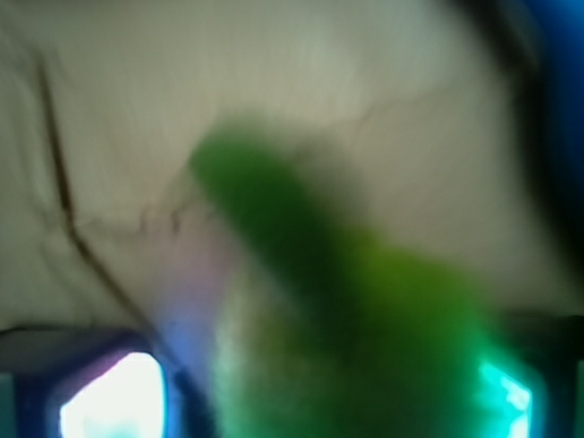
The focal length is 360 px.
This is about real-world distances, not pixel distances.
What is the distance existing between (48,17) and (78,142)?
0.026m

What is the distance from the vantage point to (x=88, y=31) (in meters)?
0.066

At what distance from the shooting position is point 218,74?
68 millimetres

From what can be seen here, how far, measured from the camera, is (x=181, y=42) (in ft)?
0.221

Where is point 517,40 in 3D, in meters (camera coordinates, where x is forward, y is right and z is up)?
(0.072, 0.047, 0.038)

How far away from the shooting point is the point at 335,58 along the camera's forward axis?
0.069 metres

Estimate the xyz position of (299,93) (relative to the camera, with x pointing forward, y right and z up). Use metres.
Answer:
(0.069, 0.001, 0.024)

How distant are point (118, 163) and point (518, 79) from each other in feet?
0.273

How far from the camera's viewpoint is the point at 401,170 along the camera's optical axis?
0.071 m

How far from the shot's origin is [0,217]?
0.221ft

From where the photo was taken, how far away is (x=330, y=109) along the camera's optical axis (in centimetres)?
7.0

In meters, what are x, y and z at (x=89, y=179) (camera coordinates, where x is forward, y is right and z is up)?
(0.068, -0.040, 0.008)

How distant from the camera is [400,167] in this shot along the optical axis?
0.071m

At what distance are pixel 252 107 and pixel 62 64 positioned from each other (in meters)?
0.039

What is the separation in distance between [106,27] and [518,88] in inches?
3.32

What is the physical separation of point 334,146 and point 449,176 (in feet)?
0.080

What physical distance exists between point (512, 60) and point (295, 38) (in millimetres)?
46

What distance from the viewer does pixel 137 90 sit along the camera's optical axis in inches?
2.64
